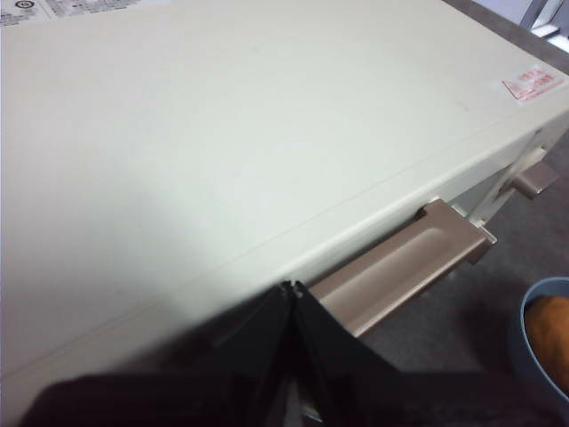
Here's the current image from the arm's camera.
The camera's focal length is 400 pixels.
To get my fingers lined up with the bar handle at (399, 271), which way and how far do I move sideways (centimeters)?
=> 4.1 cm to the right or so.
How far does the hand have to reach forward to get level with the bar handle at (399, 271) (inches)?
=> 1.4 in along the approach axis.
